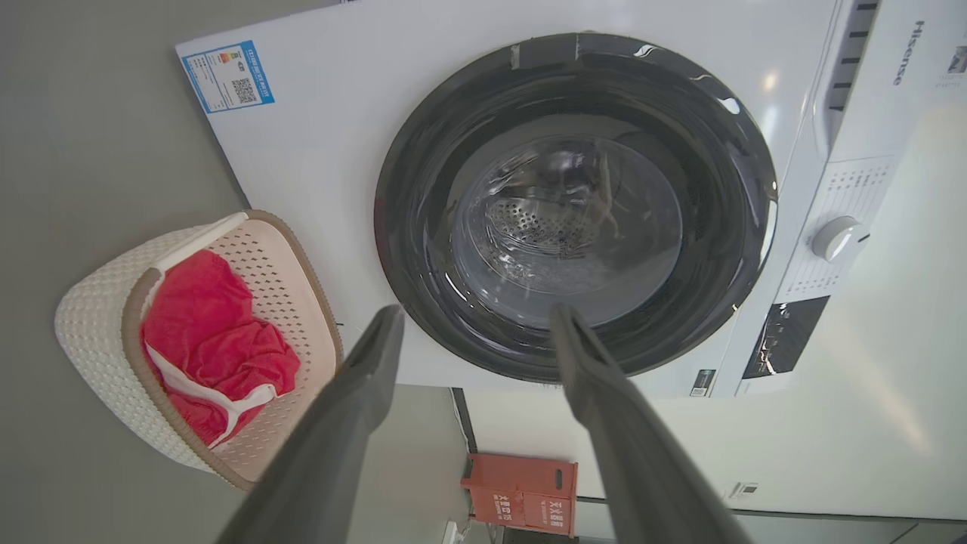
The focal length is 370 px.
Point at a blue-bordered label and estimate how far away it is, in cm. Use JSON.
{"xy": [227, 72], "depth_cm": 46.6}
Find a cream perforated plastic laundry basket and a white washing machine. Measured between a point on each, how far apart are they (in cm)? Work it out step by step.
Cream perforated plastic laundry basket: at (106, 303), depth ≈ 32.0 cm
White washing machine: at (613, 157), depth ≈ 44.8 cm
Offset across the image ≈ 52.5 cm
Depth offset = 44.8 - 32.0 = 12.8 cm
Straight-line distance = √(offset across the image² + depth offset²) = √(52.5² + 12.8²) = 54.0 cm
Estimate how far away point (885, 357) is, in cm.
112.5
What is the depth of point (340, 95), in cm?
45.4
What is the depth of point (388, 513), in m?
1.085
